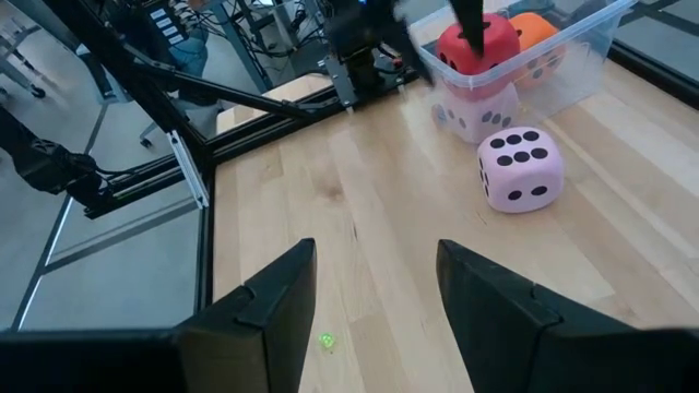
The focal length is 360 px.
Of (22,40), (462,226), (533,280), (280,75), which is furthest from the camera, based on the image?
(22,40)

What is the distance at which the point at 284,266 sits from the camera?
0.274 ft

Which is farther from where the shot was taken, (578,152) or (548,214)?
(578,152)

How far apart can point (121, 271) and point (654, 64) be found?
7.119 ft

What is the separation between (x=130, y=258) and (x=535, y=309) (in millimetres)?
2181

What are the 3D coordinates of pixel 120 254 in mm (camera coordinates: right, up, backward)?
(-1233, -331, -1914)

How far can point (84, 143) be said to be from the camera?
9.535 feet

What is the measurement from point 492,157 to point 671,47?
1.940 m

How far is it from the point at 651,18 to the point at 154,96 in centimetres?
237.8

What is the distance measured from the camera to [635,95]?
505mm

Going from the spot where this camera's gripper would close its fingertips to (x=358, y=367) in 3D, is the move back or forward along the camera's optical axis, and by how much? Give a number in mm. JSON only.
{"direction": "forward", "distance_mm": 287}

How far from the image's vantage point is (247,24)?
2.758 metres

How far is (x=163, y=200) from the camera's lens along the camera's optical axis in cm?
207.3

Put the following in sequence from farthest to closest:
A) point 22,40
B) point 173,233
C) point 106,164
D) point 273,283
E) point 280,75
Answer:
point 22,40 > point 106,164 > point 280,75 > point 173,233 > point 273,283

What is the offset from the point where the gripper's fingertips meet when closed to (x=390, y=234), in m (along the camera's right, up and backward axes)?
(0.049, -0.037, -0.382)

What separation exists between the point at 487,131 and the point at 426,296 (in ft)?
0.839

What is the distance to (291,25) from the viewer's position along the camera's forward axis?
8.532ft

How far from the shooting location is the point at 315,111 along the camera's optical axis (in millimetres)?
691

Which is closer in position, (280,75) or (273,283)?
(273,283)

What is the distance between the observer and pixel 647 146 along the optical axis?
1.475ft

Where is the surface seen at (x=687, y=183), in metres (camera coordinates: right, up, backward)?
(0.393, 0.012, -0.406)

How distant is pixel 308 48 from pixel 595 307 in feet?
7.356

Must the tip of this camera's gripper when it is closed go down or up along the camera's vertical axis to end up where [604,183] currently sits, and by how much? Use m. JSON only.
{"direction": "up", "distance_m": 0.031}

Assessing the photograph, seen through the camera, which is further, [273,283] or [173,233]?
[173,233]

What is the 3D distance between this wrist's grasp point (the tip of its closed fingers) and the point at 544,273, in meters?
0.362

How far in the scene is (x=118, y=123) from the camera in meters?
2.930

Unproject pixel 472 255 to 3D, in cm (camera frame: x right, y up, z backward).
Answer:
(3.2, -1.6, -9.1)
